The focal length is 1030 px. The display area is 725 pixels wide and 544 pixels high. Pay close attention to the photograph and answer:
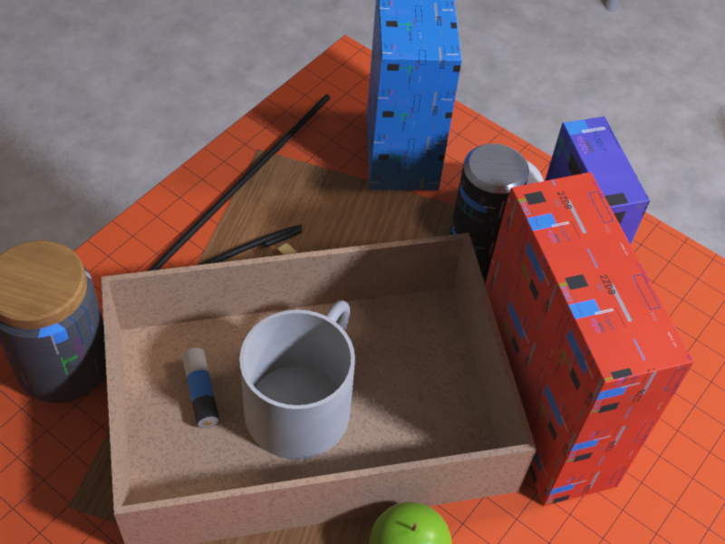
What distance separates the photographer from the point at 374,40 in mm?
926

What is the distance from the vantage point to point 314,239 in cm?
93.9

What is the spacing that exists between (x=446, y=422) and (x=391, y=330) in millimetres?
97

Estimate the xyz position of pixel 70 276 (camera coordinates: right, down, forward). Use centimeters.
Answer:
(-21.4, 0.3, 75.3)

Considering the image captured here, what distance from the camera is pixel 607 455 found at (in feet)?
2.46

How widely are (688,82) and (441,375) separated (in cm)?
168.7

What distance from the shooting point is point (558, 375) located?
28.15 inches

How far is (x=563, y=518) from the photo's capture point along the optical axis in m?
0.80

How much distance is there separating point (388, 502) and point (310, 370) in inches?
5.33

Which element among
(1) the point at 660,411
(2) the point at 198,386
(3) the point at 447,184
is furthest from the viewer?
(3) the point at 447,184

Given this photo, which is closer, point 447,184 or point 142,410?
point 142,410

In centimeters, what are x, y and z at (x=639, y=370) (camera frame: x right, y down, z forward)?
(17.4, 6.2, 64.9)

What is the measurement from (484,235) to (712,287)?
0.23 meters

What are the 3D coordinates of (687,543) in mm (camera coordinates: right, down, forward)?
(249, 208, 789)

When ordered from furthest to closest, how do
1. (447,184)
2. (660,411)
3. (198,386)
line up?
1. (447,184)
2. (198,386)
3. (660,411)

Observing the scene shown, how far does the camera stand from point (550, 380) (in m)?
0.73

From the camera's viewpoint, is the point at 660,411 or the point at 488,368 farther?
the point at 488,368

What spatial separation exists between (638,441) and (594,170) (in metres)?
0.20

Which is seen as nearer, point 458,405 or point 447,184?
point 458,405

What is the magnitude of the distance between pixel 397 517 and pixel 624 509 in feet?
0.63

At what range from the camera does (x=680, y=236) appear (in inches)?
38.00

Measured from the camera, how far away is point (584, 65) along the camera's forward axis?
7.656 ft

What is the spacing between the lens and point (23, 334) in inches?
29.26
